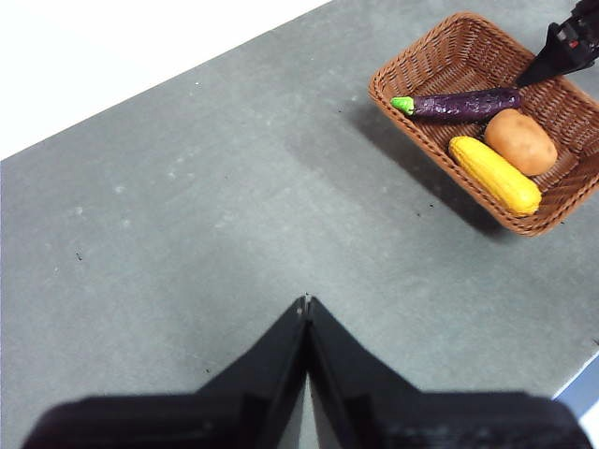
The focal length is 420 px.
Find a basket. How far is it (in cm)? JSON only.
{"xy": [464, 55], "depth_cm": 64.5}
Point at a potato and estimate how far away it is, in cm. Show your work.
Position in the image: (512, 133)
Edges: (493, 118), (551, 165)
Size in the image = √((551 − 493)² + (165 − 118)²) = 75 px
True size ≈ 9.4 cm
Distance = focal length × true size ÷ size in the image = 420 × 9.4 ÷ 75 = 52.6 cm
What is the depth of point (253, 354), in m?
0.093
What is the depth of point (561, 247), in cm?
53.0
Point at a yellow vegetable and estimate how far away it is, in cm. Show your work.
Position in the image: (515, 191)
Edges: (451, 139), (537, 209)
Size in the image = √((537 − 451)² + (209 − 139)²) = 111 px
True size ≈ 13.4 cm
Distance = focal length × true size ÷ size in the image = 420 × 13.4 ÷ 111 = 50.7 cm
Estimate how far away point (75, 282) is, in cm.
57.5
